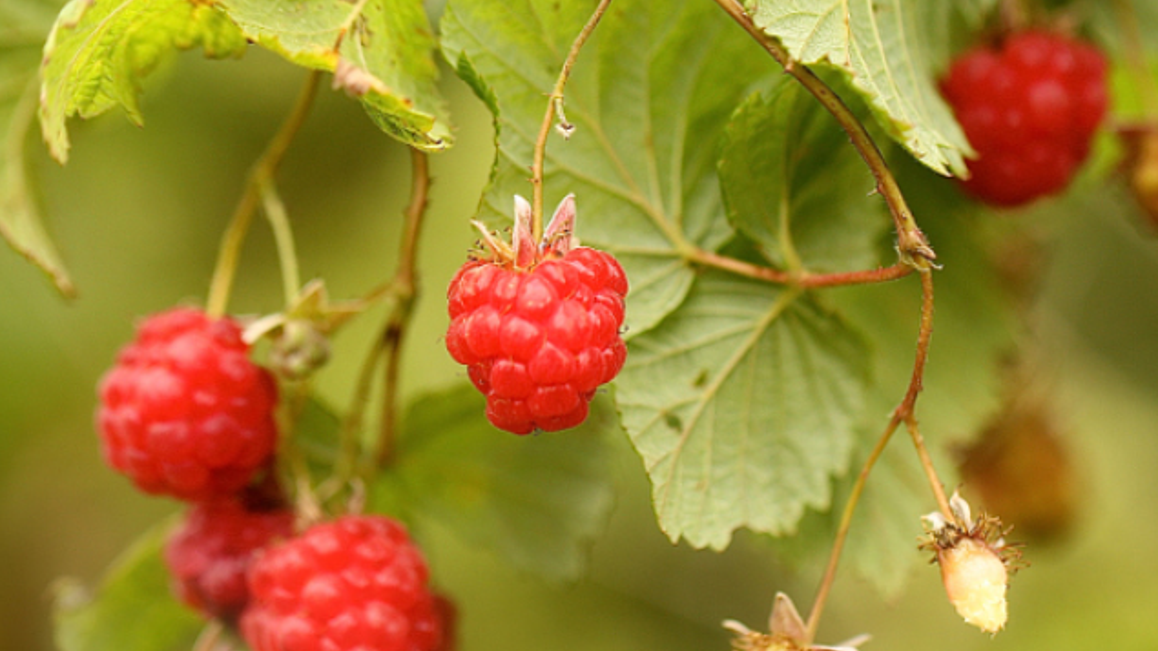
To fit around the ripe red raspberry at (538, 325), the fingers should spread 14 mm.
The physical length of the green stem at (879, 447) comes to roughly 34 mm.
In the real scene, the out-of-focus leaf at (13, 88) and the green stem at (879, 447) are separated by 111 mm, point to point.
